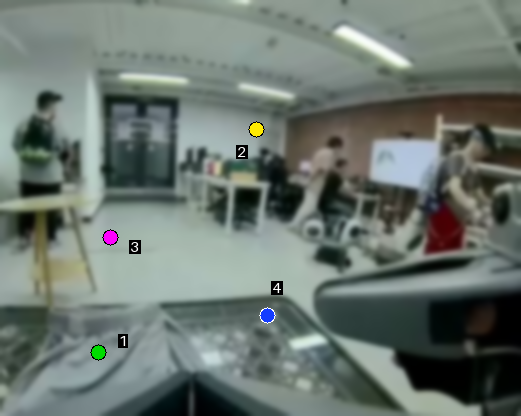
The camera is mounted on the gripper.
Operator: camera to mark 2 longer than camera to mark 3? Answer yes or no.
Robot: yes
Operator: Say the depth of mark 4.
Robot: 0.45 m
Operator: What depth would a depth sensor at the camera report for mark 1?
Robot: 0.25 m
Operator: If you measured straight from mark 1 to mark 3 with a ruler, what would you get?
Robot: 2.96 m
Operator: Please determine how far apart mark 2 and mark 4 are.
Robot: 6.46 m
